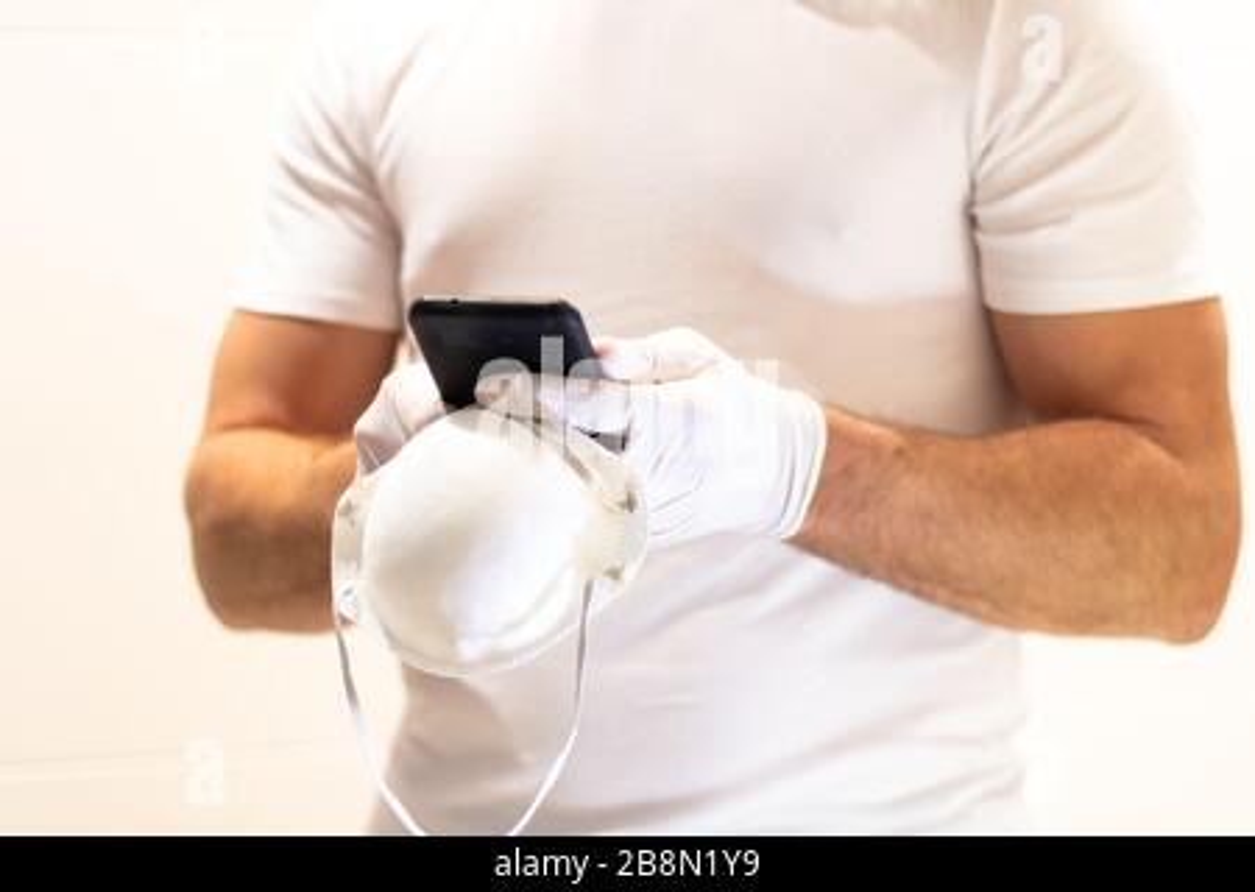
Query: Order the white latex glove at pixel (690, 433) and the spot at pixel (372, 224) by distance to the camera: which is closest?
Result: The white latex glove at pixel (690, 433)
Query: Can you tell me whether the spot at pixel (941, 550) or the smartphone at pixel (497, 341) is closer to the camera?
Result: The smartphone at pixel (497, 341)
Query: Tell me the distance between the camera and the white face mask at pixel (483, 556).
Result: About 96.6 cm
Query: The spot at pixel (614, 475) is how far from the camera?
Result: About 102.1 cm
Query: Camera-to-spot at pixel (606, 185) range?
Result: About 127.5 cm
